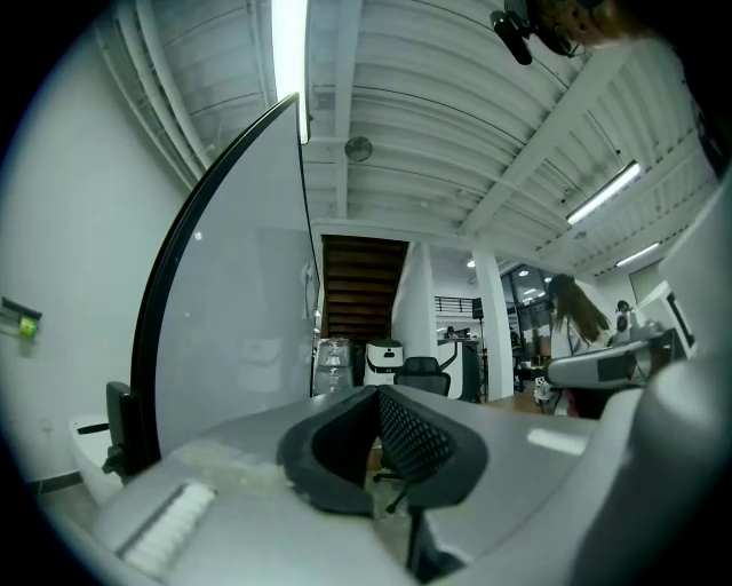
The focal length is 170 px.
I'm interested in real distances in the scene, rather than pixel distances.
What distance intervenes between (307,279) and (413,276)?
76.25 inches

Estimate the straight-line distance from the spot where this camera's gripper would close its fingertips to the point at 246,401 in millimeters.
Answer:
302

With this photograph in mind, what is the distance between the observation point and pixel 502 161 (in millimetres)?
1179

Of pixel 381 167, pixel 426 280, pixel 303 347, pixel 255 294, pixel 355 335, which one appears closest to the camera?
pixel 255 294

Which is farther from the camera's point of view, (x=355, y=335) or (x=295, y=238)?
(x=355, y=335)

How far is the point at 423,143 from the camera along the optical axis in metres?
1.20

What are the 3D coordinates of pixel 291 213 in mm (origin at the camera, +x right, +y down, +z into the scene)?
(-222, -235, 445)

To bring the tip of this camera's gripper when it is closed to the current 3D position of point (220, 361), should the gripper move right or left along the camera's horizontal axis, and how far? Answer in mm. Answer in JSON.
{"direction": "left", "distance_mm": 211}

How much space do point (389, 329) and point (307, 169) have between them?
302.8 centimetres

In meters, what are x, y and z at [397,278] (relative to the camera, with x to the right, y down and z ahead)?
(0.472, -0.270, 2.794)

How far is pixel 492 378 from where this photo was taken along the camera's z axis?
5.606 ft

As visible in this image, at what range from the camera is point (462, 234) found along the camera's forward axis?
7.088ft

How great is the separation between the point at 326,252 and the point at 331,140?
151.8 cm

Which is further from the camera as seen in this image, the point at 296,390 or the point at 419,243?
the point at 419,243

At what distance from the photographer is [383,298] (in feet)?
10.24

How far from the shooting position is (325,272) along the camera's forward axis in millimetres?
2608

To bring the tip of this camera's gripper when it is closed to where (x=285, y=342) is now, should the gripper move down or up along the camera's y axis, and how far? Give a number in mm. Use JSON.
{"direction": "down", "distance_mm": 101}

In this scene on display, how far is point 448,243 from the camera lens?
7.062 feet

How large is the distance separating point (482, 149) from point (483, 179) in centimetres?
39.4

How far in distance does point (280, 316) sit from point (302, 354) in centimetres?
46.0

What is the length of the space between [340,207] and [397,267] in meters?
1.33

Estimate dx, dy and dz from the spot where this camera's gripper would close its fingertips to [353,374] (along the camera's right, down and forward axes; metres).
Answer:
(-0.228, 1.147, 2.352)

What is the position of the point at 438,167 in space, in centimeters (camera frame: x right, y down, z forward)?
(69.2, -126.3, 141.5)

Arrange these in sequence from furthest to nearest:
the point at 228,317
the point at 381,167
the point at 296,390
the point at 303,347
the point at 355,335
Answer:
the point at 355,335, the point at 381,167, the point at 303,347, the point at 296,390, the point at 228,317

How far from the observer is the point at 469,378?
1918mm

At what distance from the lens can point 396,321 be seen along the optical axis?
315.2cm
